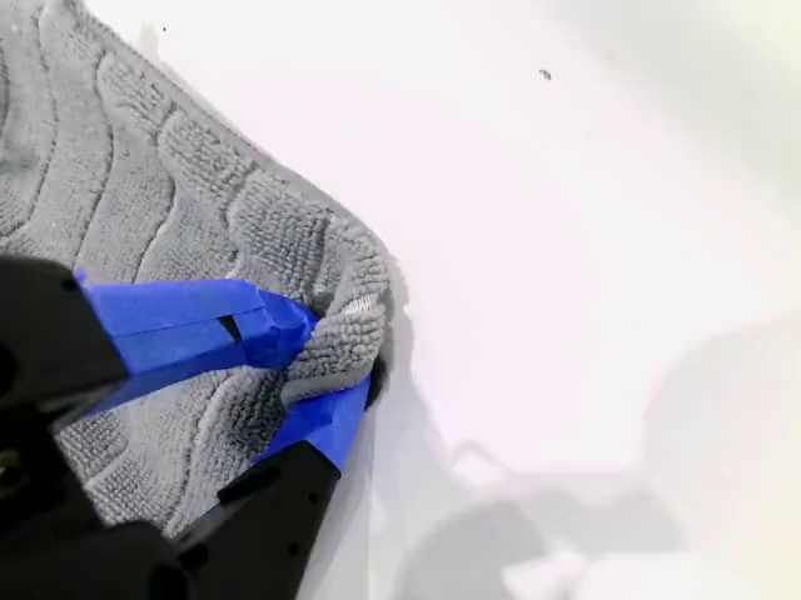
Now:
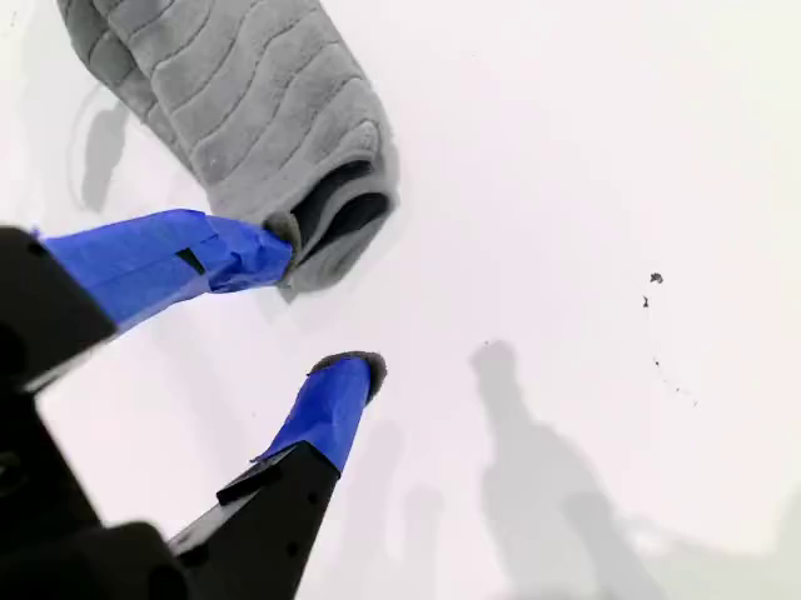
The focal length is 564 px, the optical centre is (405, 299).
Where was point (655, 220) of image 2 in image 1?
out of view
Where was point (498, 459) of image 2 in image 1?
out of view
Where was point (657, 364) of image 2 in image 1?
out of view
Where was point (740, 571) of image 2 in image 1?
out of view
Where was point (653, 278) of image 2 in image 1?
out of view
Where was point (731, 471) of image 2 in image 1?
out of view
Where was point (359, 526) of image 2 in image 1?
out of view
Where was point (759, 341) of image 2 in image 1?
out of view
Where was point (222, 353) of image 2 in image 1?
out of view
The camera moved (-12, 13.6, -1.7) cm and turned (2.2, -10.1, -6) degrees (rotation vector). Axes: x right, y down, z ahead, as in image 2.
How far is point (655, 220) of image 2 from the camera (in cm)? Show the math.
In image 1: out of view, so can't triangulate
Estimated depth ≈ 19.6 cm
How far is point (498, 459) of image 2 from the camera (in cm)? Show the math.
In image 1: out of view, so can't triangulate
Estimated depth ≈ 22.2 cm
